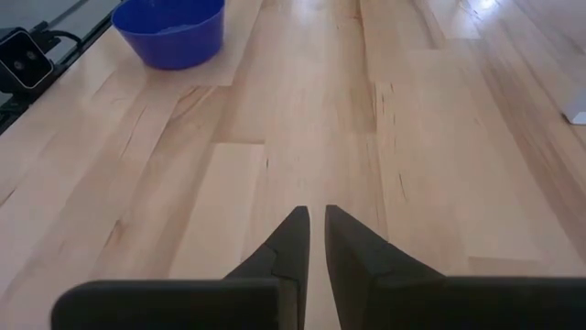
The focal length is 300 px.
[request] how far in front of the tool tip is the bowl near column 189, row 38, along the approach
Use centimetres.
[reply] about 22.2 centimetres
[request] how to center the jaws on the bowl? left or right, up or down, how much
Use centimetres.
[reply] left: 11.1 centimetres; up: 7.2 centimetres
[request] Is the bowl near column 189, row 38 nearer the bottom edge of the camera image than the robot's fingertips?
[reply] no
